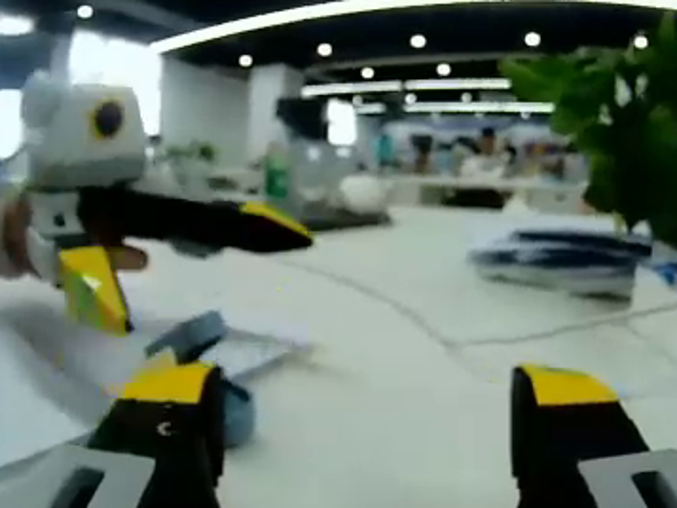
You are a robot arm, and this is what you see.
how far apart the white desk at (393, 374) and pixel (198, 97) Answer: approximately 6033 millimeters
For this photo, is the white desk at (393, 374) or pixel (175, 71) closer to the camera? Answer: the white desk at (393, 374)
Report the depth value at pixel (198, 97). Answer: approximately 5378 millimeters
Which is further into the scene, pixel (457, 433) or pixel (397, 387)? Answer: pixel (397, 387)
